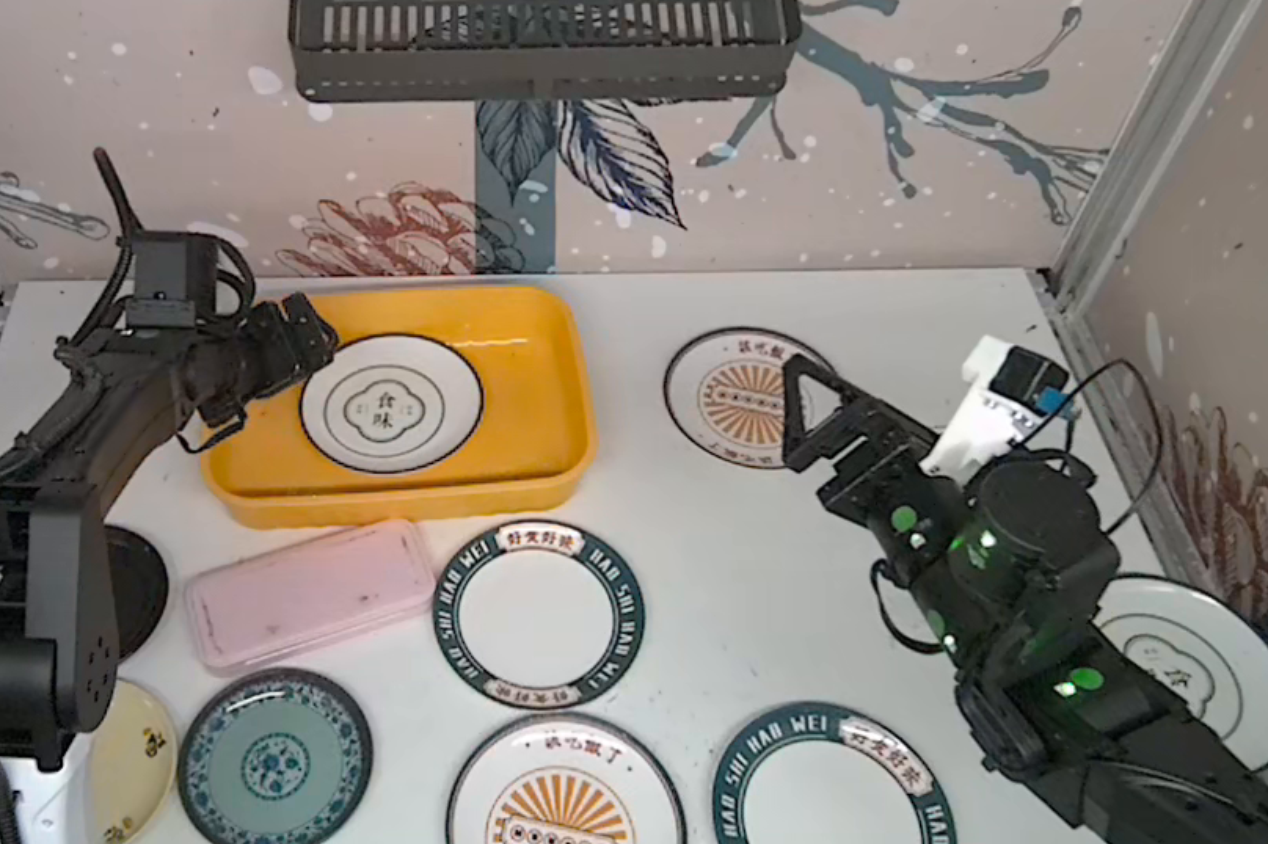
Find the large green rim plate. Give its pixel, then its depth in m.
(832, 819), 0.861 m
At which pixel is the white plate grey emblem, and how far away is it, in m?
(388, 405), 1.107 m
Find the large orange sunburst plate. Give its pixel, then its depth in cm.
(567, 838), 85.2 cm
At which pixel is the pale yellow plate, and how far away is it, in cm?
(132, 766), 88.8 cm
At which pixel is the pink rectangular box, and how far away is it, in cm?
(350, 582), 97.9 cm
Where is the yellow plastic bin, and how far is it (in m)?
(532, 446), 1.066 m
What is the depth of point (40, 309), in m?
1.23
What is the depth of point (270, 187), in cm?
117.8
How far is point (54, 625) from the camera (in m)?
0.55
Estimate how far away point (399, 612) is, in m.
0.96
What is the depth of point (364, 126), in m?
1.13
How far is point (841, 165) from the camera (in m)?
1.17
